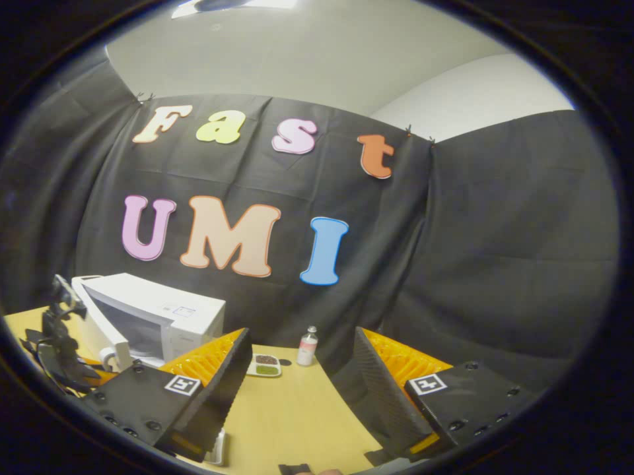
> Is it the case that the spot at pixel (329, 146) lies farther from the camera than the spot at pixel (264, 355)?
Yes
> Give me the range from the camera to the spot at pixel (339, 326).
Looking through the camera, the spot at pixel (339, 326) is about 86.3 cm away.
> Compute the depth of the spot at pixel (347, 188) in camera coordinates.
Measured from the camera, the spot at pixel (347, 188) is 87.6 cm away.
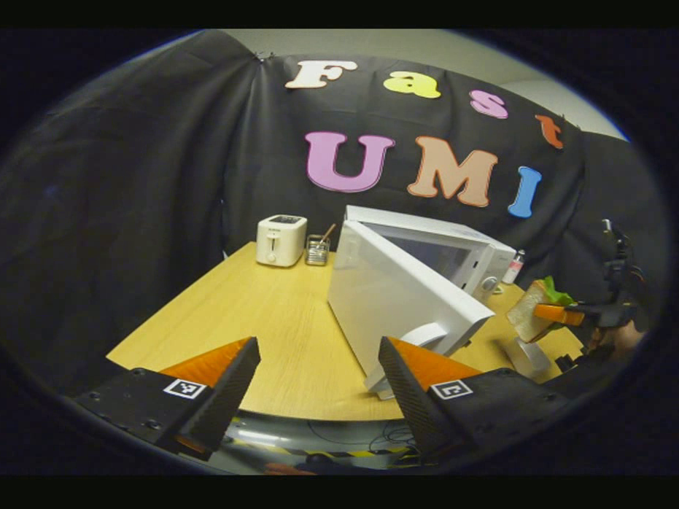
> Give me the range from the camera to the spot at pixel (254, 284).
Looking through the camera, the spot at pixel (254, 284) is about 58.7 cm away.
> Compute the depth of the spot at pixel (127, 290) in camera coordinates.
Measured from the camera, the spot at pixel (127, 290) is 44.2 cm away.
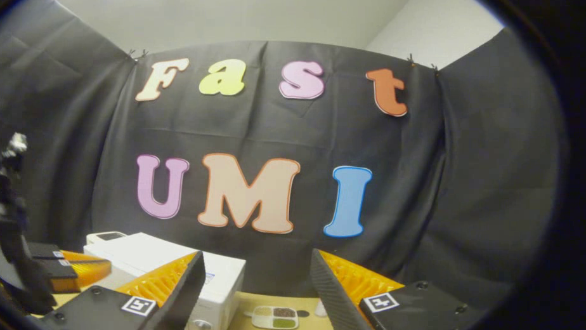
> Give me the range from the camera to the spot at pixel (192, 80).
Looking through the camera, the spot at pixel (192, 80) is about 81.9 cm away.
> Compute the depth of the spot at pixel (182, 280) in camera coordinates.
Measured from the camera, the spot at pixel (182, 280) is 8.9 cm away.
